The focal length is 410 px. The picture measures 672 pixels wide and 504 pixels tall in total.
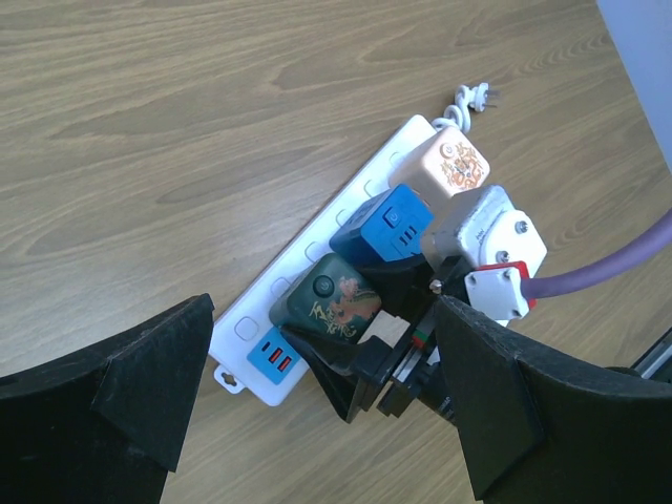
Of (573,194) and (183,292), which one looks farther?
(573,194)

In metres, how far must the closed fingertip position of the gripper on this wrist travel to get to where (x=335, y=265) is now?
0.142

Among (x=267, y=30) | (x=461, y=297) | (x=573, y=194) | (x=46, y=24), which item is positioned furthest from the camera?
(x=573, y=194)

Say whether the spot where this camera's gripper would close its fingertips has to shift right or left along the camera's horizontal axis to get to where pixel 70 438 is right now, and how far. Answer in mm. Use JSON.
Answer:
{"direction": "left", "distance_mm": 42}

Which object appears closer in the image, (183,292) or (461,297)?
(461,297)

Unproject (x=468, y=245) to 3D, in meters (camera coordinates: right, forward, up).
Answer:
(0.054, 0.172, 0.005)

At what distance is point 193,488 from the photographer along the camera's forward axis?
0.309 metres

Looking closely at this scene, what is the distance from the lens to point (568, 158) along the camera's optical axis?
21.05 inches

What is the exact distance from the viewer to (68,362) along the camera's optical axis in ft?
0.284

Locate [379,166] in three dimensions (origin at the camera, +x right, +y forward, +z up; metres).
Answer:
(0.039, 0.391, 0.087)

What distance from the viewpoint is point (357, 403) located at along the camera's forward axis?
9.32 inches

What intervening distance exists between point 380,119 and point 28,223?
322mm

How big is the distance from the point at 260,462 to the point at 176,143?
0.272 m

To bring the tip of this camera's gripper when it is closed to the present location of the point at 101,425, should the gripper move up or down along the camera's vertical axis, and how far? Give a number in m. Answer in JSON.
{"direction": "down", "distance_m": 0.017}

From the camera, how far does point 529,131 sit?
513mm

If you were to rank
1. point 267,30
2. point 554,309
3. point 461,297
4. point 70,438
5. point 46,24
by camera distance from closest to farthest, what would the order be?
point 70,438
point 461,297
point 46,24
point 267,30
point 554,309

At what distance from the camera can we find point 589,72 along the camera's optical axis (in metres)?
0.581

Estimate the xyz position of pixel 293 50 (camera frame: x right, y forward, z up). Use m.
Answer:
(-0.045, 0.400, 0.203)

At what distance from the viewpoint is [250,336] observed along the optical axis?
1.063 feet

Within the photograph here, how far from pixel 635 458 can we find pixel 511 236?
13.6 cm

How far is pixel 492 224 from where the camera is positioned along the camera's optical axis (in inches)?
7.03

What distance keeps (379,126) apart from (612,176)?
0.367 meters

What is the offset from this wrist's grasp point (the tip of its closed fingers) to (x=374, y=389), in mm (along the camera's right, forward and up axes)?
(24, 60, -51)

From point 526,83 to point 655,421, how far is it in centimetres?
57.4

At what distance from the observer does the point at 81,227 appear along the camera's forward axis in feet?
1.008

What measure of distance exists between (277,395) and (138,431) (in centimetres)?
24.0

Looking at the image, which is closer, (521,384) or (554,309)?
(521,384)
